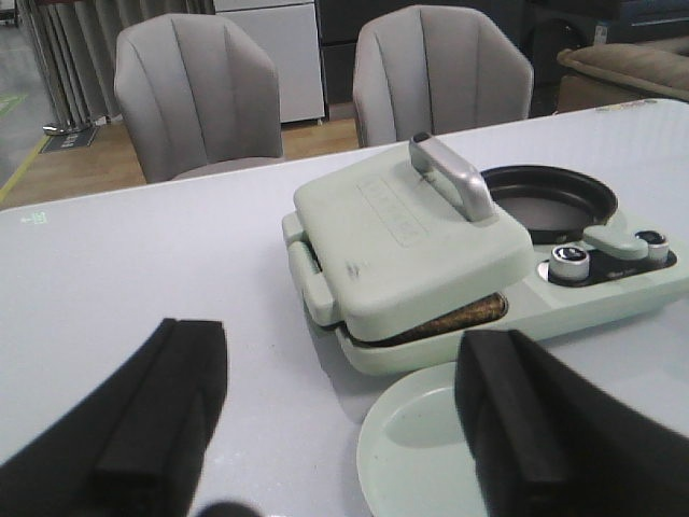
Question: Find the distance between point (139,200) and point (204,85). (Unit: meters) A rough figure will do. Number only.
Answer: 0.95

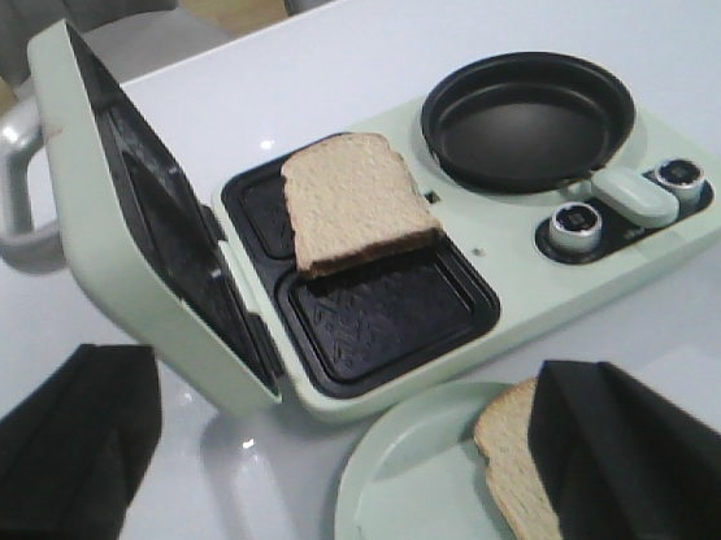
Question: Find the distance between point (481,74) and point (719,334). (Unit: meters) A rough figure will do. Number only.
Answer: 0.28

